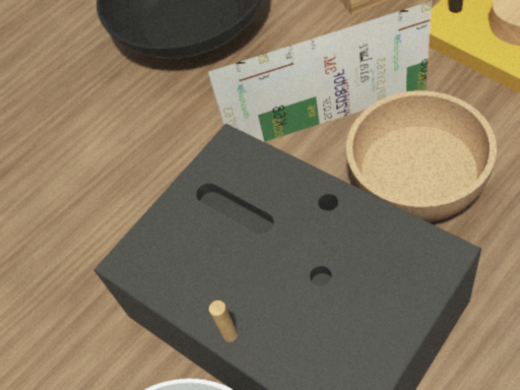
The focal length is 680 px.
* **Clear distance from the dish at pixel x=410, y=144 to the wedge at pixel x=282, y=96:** 1.7 cm
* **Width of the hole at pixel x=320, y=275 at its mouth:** 0.8 cm
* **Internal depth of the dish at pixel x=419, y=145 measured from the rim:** 1.9 cm
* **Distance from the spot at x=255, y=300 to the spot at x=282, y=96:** 11.9 cm
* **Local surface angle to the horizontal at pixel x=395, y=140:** 0 deg
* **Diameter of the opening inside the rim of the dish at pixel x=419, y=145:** 6.1 cm
